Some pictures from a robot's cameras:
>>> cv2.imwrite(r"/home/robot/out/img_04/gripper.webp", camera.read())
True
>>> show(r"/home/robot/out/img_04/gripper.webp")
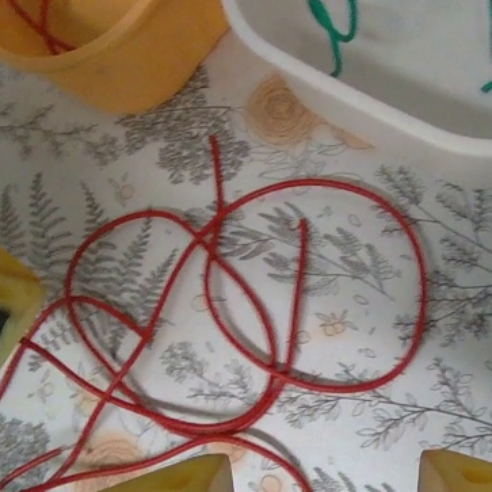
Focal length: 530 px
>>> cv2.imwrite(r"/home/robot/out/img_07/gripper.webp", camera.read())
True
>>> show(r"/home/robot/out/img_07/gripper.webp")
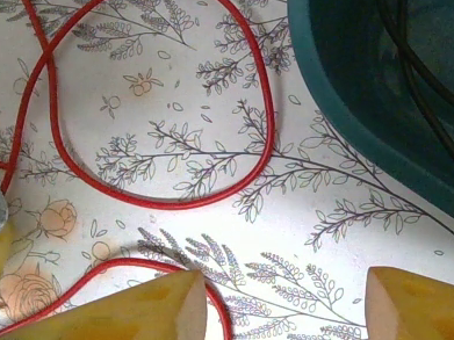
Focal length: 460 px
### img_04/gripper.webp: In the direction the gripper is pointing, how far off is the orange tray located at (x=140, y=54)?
17.9 cm

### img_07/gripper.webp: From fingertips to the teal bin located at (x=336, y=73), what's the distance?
5.4 cm

